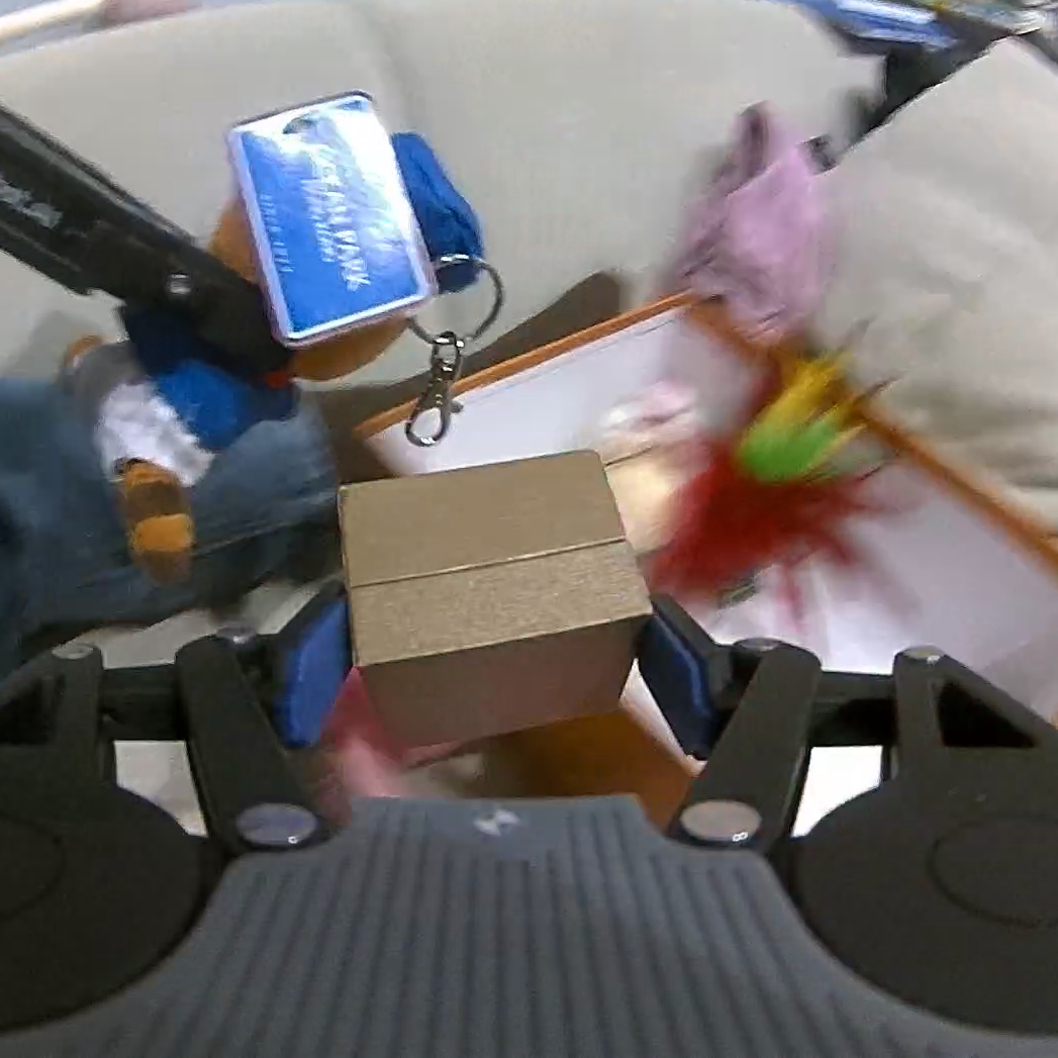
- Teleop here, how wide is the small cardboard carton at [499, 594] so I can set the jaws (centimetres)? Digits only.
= 5.2
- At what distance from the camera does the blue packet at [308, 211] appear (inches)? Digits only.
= 6.4
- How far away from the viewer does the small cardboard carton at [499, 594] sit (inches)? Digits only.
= 5.2
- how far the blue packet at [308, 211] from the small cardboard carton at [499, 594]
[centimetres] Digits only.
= 9.4
